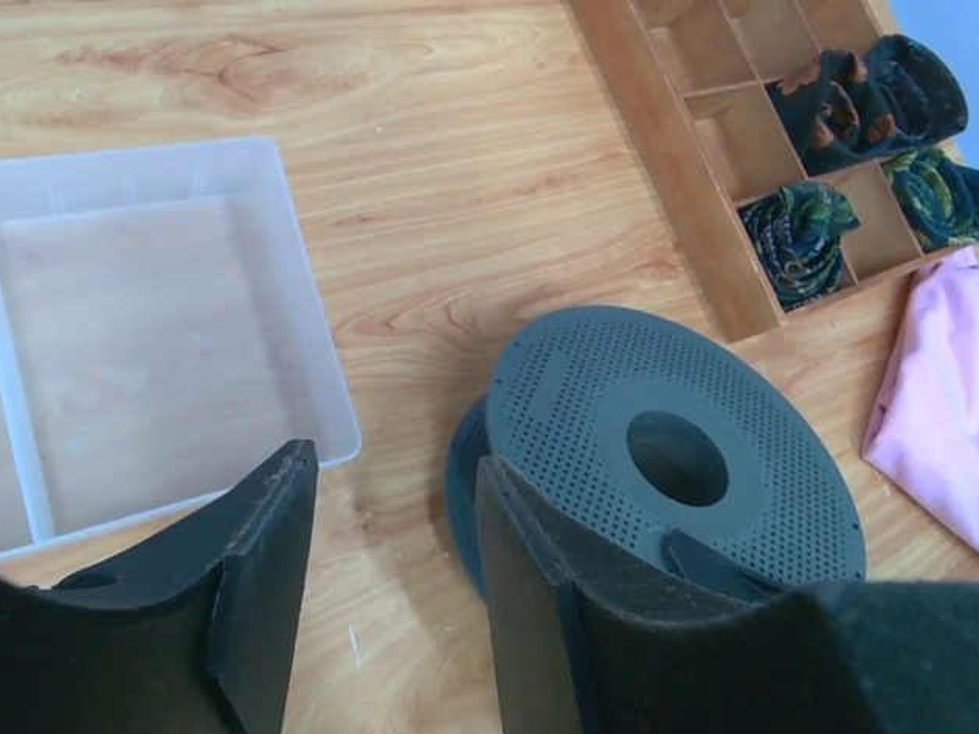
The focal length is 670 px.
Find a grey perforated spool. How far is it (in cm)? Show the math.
Position in the image: (644, 427)
Opposite edges: (505, 351), (863, 557)
Apparent size = √((863 - 505)² + (557 - 351)²) = 413 px
Actual size ≈ 19.4 cm
Depth = focal length × actual size / apparent size = 670 × 19.4 / 413 = 31.5 cm
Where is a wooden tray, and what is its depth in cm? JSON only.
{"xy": [689, 55], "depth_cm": 53.5}
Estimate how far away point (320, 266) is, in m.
0.40
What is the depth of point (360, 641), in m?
0.35
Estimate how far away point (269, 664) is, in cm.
10.3
